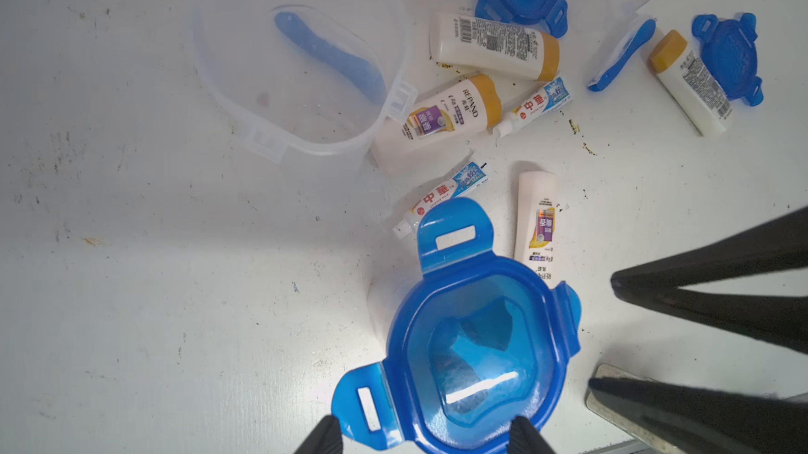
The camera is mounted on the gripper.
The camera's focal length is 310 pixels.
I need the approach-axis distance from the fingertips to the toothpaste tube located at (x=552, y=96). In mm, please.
270 millimeters

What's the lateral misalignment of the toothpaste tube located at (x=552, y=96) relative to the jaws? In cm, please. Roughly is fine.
14 centimeters right

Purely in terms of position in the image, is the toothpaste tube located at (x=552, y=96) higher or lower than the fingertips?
higher

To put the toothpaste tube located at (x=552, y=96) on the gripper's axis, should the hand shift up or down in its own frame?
up

